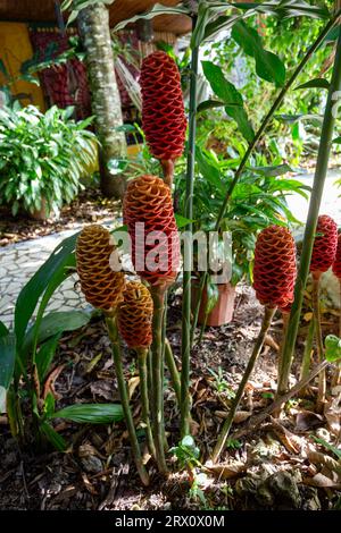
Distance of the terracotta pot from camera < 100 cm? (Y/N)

N

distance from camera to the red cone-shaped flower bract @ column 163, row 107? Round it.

86 cm

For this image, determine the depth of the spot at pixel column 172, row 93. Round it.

85 cm

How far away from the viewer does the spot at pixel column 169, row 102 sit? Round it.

86 cm

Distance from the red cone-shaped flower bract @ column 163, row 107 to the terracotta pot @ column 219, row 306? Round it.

102 cm

